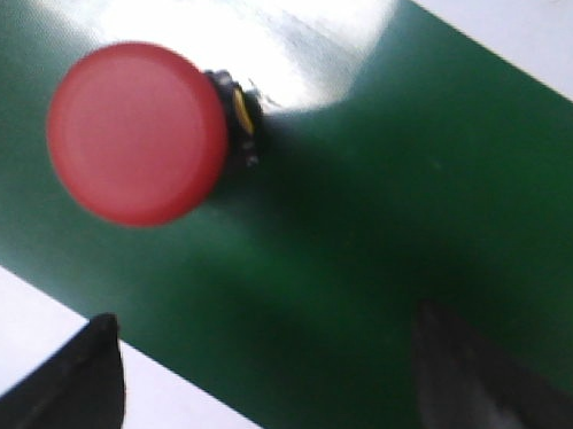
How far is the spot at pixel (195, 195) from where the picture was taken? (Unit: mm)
117
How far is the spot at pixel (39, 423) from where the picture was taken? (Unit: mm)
76
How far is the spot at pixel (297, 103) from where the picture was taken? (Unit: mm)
187
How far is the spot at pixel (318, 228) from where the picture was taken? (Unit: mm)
193
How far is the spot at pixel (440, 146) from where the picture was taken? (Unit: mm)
189
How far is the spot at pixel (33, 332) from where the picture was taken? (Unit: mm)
273
